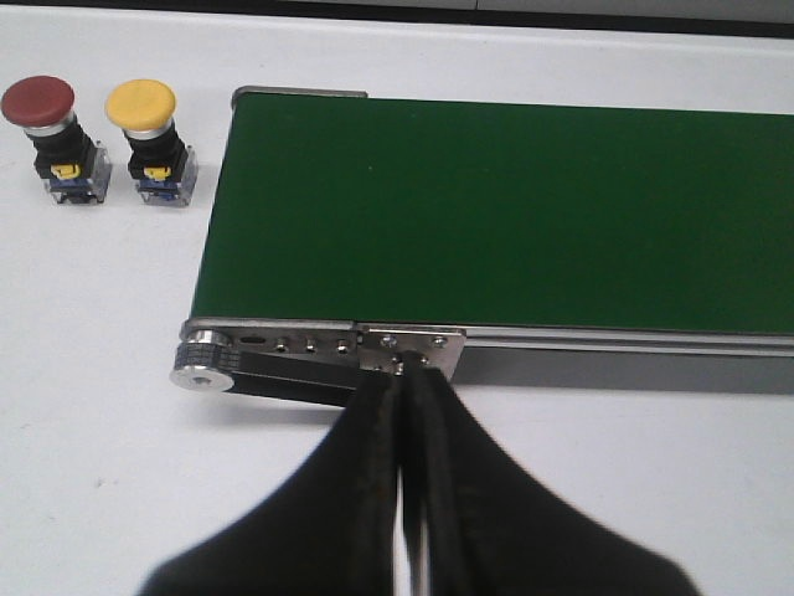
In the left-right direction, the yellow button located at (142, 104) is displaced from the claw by 5 in to the left.
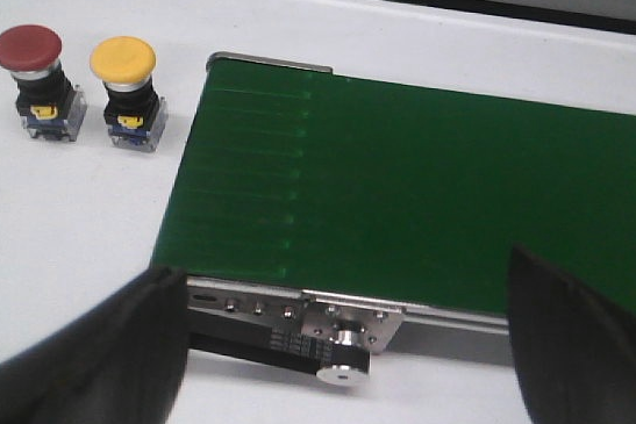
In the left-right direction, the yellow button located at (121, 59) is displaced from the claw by 5 in to the left.
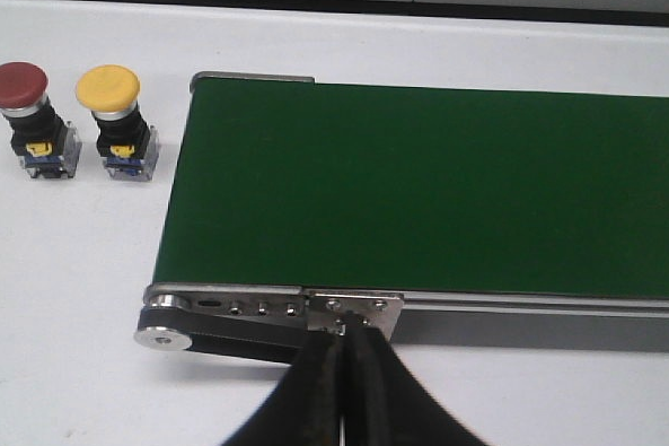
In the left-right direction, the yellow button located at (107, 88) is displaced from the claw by 5 in to the left.
